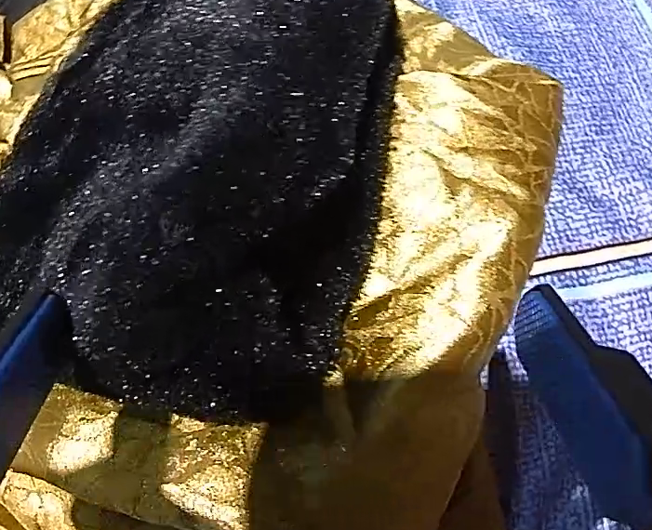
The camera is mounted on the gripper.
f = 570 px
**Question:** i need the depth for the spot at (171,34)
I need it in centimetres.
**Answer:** 15.2 centimetres.

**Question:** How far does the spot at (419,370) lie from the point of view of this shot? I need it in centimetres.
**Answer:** 14.4 centimetres.

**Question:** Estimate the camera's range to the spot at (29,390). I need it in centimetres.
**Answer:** 9.1 centimetres.

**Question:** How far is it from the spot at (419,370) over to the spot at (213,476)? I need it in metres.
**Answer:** 0.059 metres.

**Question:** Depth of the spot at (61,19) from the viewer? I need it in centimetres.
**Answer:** 25.5 centimetres.

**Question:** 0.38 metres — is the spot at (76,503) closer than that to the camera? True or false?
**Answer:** True.

